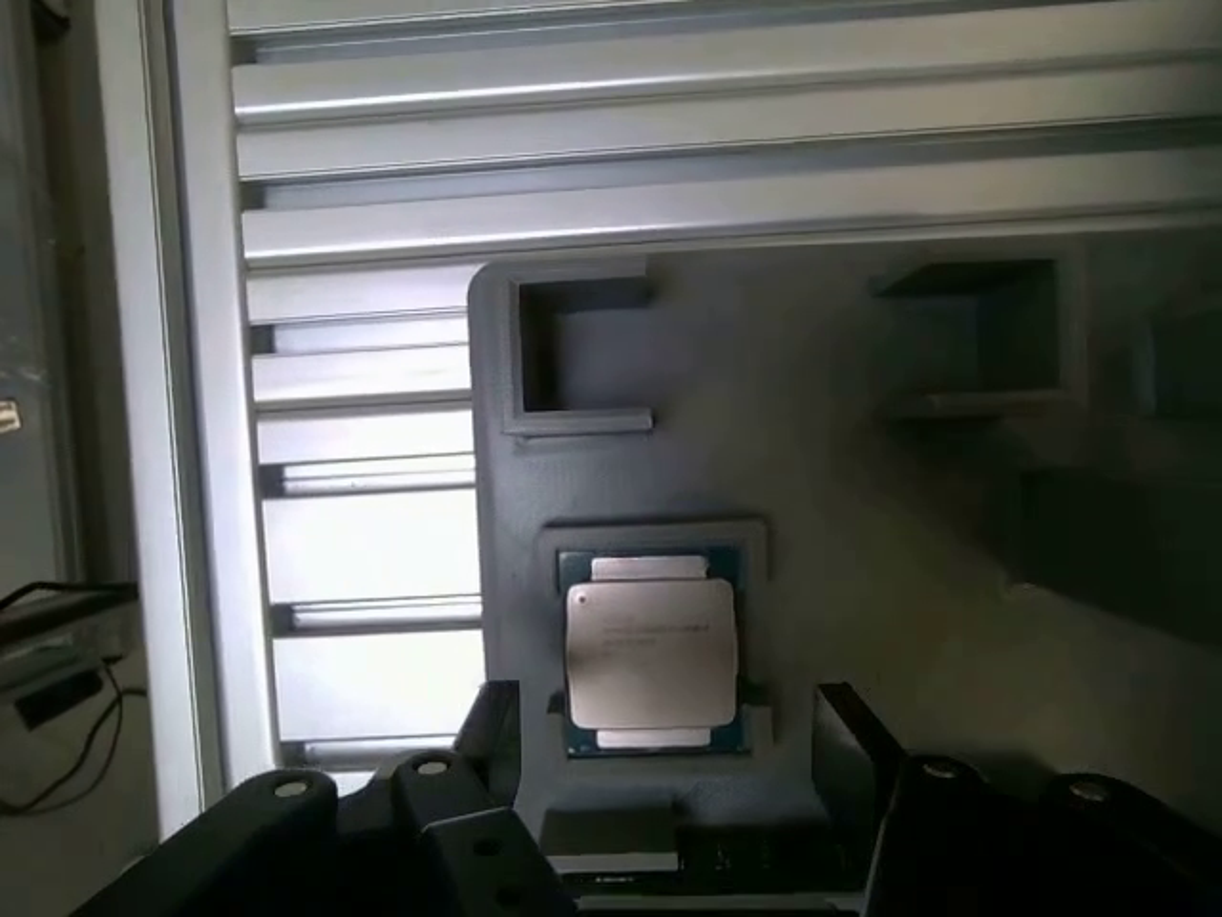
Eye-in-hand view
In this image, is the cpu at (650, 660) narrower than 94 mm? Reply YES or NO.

YES

